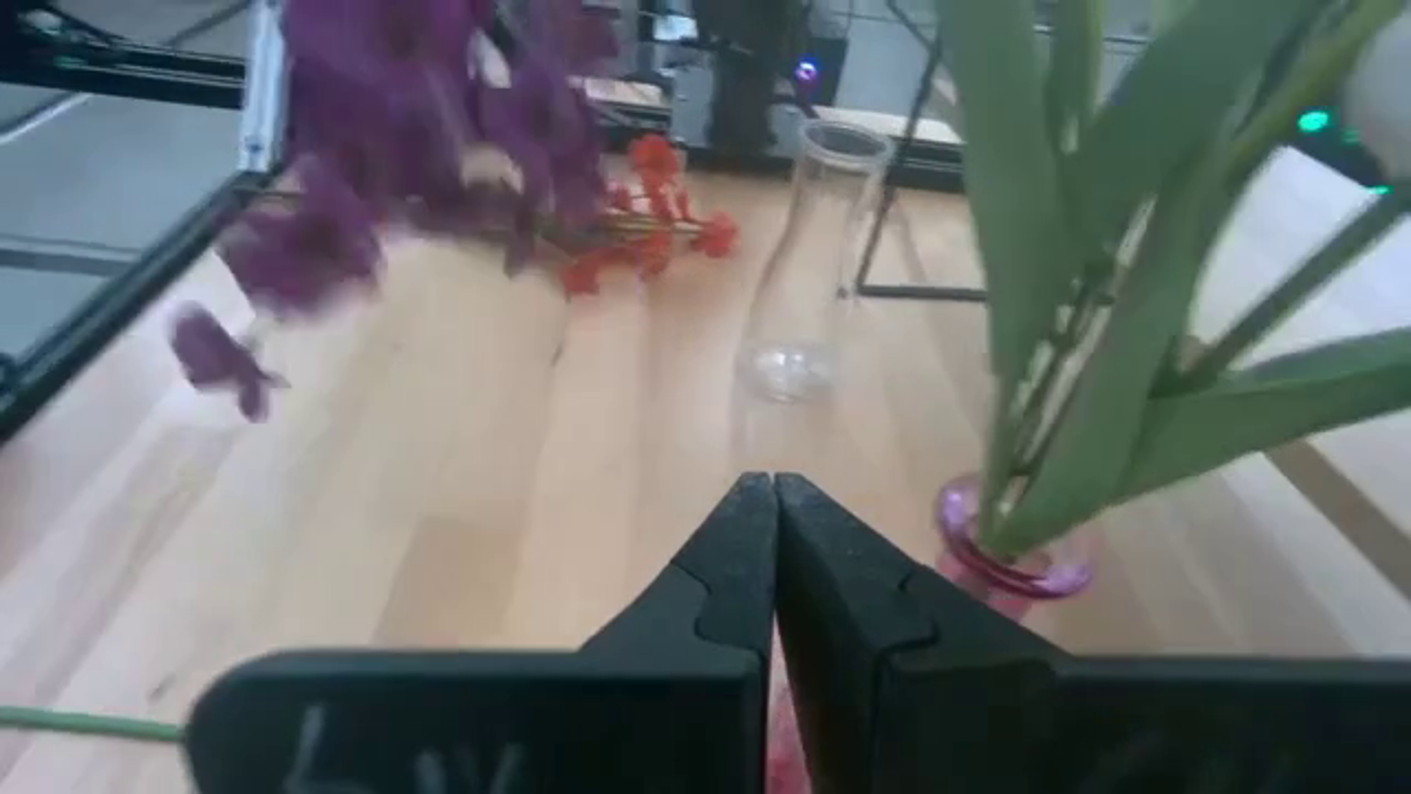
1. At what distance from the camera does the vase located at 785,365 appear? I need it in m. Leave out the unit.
0.431
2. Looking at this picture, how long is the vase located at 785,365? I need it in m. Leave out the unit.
0.152
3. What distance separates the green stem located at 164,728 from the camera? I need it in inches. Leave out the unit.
9.2
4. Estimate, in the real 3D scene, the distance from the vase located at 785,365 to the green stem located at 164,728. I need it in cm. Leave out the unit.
32.8
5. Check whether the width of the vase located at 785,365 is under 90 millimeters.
Yes.
